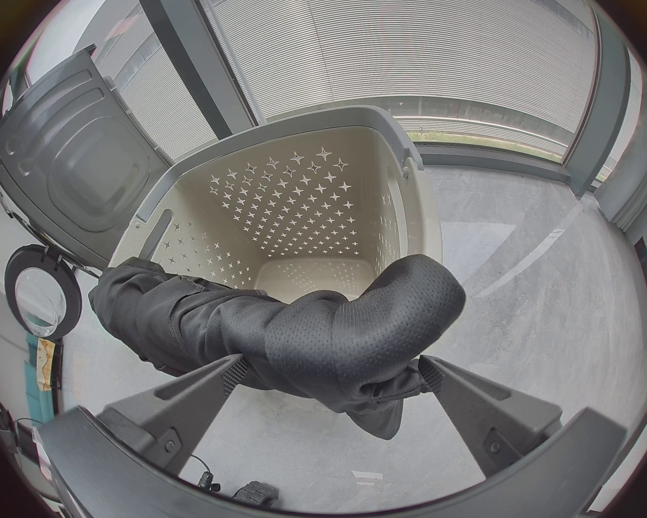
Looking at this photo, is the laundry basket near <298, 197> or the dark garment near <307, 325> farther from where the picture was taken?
laundry basket
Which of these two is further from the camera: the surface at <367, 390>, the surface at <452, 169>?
surface at <452, 169>
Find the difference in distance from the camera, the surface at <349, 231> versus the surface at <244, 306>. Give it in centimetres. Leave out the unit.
26.1
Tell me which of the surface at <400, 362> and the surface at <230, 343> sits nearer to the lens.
surface at <400, 362>
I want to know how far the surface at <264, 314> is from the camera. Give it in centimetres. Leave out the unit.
10.1
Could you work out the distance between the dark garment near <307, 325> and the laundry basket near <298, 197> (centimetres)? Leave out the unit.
27.8
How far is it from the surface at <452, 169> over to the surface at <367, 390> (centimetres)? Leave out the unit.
79.1
